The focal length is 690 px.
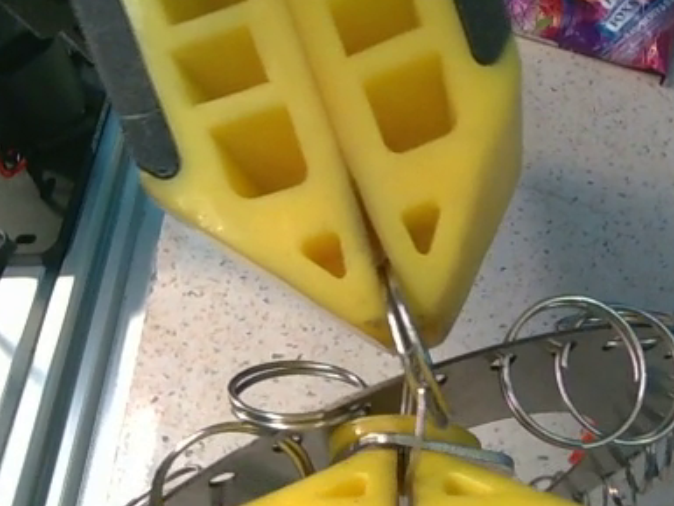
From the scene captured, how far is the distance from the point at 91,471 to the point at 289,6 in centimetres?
27.3

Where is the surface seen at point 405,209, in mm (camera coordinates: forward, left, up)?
(85, -9, 5)

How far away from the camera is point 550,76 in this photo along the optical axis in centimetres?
43.3

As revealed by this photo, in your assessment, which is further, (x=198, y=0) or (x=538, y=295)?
(x=538, y=295)

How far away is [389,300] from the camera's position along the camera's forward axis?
3.39 inches

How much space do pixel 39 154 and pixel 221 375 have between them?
176 mm

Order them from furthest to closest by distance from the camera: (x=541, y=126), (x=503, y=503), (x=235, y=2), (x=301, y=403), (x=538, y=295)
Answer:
(x=541, y=126) > (x=538, y=295) > (x=301, y=403) > (x=235, y=2) > (x=503, y=503)

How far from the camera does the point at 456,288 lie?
91 mm

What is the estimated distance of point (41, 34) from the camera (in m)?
0.129

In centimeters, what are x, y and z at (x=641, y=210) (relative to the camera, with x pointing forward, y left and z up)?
(36.5, -16.8, 2.3)

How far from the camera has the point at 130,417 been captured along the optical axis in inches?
12.53

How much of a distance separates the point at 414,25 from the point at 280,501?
61 mm

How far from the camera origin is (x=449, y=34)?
0.084 metres

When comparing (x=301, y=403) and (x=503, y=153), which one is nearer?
(x=503, y=153)

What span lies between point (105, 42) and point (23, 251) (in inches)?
12.17

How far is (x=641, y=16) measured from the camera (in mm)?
422

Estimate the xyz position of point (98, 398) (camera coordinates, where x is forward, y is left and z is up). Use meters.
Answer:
(0.329, 0.110, -0.067)

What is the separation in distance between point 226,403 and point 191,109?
24.8 cm

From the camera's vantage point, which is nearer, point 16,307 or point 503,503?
point 503,503

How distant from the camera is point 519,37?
1.500 ft

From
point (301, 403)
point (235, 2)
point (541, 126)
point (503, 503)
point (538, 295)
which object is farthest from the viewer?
point (541, 126)

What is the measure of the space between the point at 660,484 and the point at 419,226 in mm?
253

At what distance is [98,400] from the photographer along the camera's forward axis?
1.078 feet
